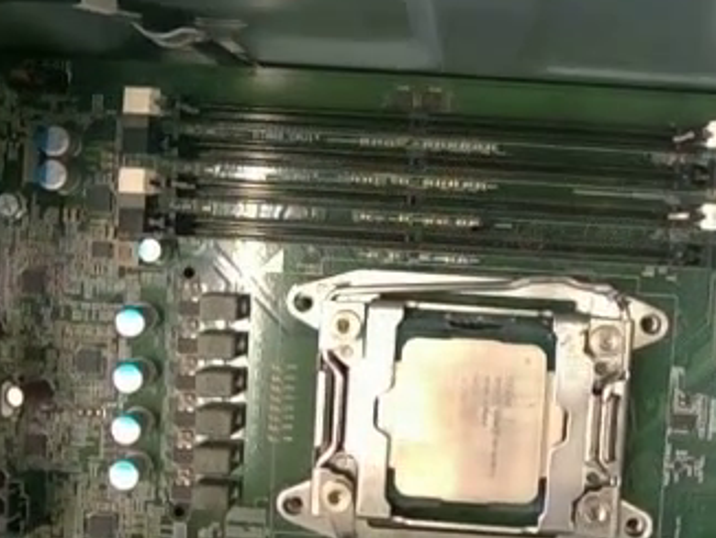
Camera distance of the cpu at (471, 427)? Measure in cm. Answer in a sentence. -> The cpu at (471, 427) is at a depth of 22.9 cm.
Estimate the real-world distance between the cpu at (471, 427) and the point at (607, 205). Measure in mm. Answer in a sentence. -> The real-world distance between the cpu at (471, 427) and the point at (607, 205) is approximately 70 mm.
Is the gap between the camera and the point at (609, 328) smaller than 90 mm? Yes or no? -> no
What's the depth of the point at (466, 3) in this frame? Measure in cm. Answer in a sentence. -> Measured from the camera, the point at (466, 3) is 17.5 cm away.
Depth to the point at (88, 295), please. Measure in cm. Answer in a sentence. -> The estimated depth of the point at (88, 295) from the camera is 25.2 cm.
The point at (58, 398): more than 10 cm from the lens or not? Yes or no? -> yes
